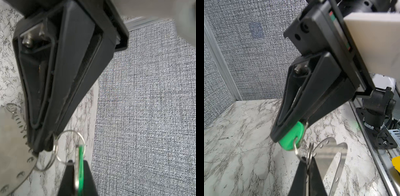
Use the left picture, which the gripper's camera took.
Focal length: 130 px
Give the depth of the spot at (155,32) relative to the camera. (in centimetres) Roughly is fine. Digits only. 74
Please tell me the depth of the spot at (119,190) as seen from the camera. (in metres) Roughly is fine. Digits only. 0.59
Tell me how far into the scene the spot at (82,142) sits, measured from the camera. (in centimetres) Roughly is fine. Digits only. 55
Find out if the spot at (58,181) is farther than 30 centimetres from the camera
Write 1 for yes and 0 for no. 1
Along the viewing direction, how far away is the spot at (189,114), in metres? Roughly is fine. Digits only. 0.57
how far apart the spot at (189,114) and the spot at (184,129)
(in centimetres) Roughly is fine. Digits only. 6
